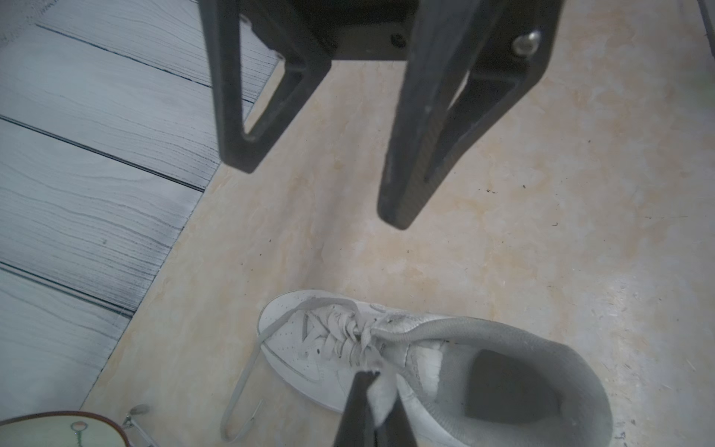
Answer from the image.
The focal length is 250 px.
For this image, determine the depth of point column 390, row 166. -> 0.059 m
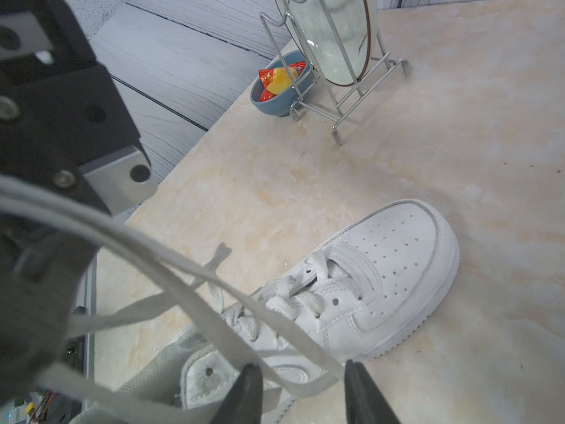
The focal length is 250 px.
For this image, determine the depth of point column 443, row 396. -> 0.146 m
